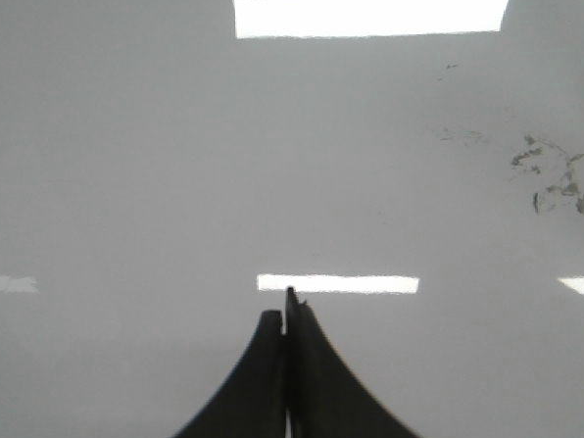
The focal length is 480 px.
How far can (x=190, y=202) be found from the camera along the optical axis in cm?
34.9

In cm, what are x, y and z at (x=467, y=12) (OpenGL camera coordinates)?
(13.3, 15.7, -36.7)

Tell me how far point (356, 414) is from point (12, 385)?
0.346 m

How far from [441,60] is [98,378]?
13.27 inches

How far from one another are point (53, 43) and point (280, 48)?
0.175m

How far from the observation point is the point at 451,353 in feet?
1.076

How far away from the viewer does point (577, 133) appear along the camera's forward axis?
0.352m

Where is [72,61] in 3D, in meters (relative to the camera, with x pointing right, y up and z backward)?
(-0.168, 0.121, -0.367)

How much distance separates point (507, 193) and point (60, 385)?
0.341 meters

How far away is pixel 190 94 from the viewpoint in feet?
1.187

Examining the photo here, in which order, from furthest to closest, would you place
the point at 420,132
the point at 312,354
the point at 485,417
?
the point at 420,132, the point at 485,417, the point at 312,354

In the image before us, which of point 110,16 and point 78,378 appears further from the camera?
point 110,16

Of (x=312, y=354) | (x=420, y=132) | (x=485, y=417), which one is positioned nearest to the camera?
(x=312, y=354)

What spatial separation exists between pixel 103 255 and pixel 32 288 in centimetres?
5.6

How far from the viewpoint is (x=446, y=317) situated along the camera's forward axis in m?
0.332

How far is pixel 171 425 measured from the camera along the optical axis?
1.063 feet

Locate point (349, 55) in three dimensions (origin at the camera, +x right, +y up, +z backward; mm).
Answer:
(43, 124, -364)

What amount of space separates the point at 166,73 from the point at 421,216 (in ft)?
0.716

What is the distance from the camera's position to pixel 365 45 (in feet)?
1.197

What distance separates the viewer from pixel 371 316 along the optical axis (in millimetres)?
333

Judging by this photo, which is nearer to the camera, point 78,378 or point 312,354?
point 312,354

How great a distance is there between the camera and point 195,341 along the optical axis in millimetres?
333
